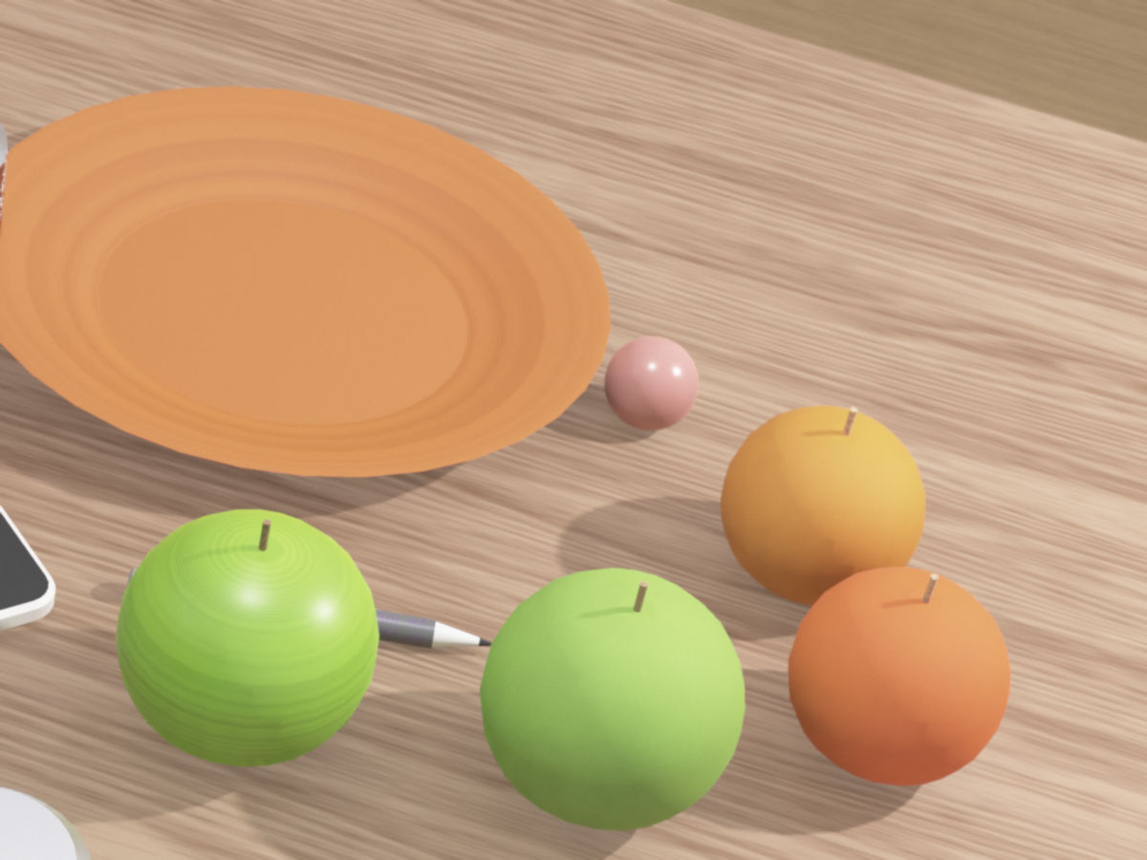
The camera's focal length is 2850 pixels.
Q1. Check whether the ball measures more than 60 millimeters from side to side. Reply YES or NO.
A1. NO

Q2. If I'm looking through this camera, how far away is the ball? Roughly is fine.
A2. about 994 millimeters

